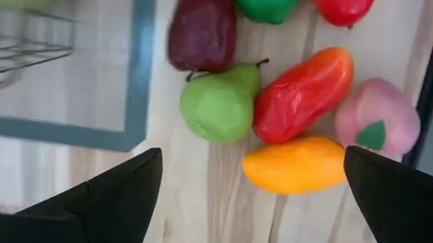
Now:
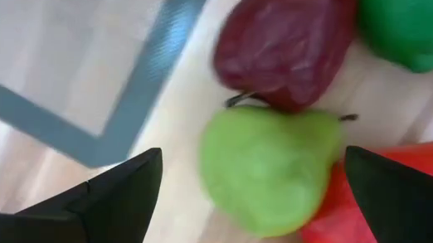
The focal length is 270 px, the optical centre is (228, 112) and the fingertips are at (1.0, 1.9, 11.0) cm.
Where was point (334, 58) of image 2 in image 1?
[228, 34]
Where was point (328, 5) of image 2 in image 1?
[213, 8]
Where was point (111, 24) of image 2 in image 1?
[105, 60]
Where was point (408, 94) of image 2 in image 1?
[294, 34]
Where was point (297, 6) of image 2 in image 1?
[198, 14]
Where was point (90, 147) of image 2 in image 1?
[120, 140]
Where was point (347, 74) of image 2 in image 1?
[252, 37]
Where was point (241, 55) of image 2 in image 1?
[180, 51]
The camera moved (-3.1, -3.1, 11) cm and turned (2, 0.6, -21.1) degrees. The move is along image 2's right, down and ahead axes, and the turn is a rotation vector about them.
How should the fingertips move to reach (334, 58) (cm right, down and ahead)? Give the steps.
Match in image 1: (228, 34)
Lens distortion: small
With the camera's turn undone = (228, 34) rotated by (-2, -0.6, 21.1) degrees = (251, 49)
Disparity in x = 251 − 334 = -83 px
Pixels from centre = 251 − 228 = 23 px
Depth = (focal length × move right − pixels from centre × move ahead) ÷ disparity = (270 × (-3.1) − 23 × 11) ÷ (-83) = (-837 − 253) ÷ (-83) = -1090 ÷ (-83) = 13.1 cm
Right of the camera = (x − centre x) × depth ÷ focal length = (334 − 228) × 13.1 ÷ 270 = 5.1 cm
Down from the camera = (y − centre y) × depth ÷ focal length = (58 − 112) × 13.1 ÷ 270 = -2.6 cm
From the fingertips = (right, down, depth) − fingertips = (5.1, -2.6, 13.1) − (1.0, 1.9, 11.0) = (4.1, -4.5, 2.1) cm
Between the fingers? no
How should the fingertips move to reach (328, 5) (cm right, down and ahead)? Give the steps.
Match in image 1: (213, 8)
Lens distortion: small
With the camera's turn undone = (213, 8) rotated by (-2, -0.6, 21.1) degrees = (247, 20)
Disparity in x = 247 − 328 = -81 px
Pixels from centre = 247 − 228 = 19 px
Depth = (focal length × move right − pixels from centre × move ahead) ÷ disparity = (270 × (-3.1) − 19 × 11) ÷ (-81) = (-837 − 209) ÷ (-81) = -1046 ÷ (-81) = 12.9 cm
Right of the camera = (x − centre x) × depth ÷ focal length = (328 − 228) × 12.9 ÷ 270 = 4.8 cm
Down from the camera = (y − centre y) × depth ÷ focal length = (5 − 112) × 12.9 ÷ 270 = -5.1 cm
From the fingertips = (right, down, depth) − fingertips = (4.8, -5.1, 12.9) − (1.0, 1.9, 11.0) = (3.8, -7.0, 1.9) cm
Between the fingers? no
